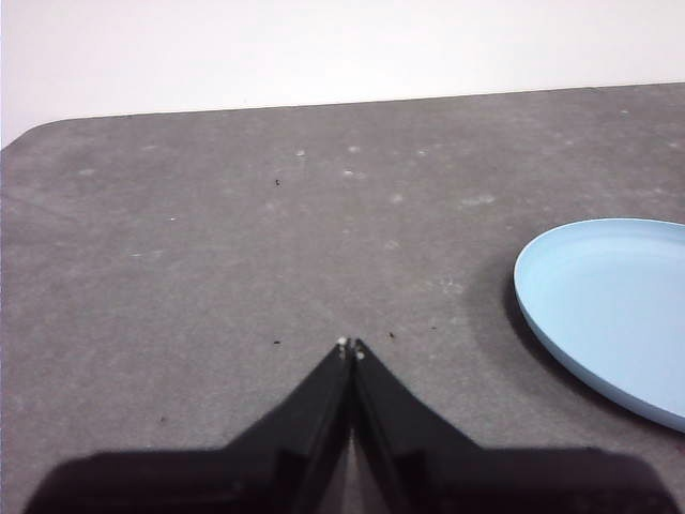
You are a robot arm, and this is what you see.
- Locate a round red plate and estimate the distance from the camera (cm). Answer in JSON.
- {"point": null, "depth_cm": null}
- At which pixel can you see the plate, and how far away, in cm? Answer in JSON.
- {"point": [606, 306], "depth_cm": 32.4}
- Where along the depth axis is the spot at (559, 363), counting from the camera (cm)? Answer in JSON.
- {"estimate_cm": 28.8}
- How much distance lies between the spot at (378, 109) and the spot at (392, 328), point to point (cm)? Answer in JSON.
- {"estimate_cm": 48.1}
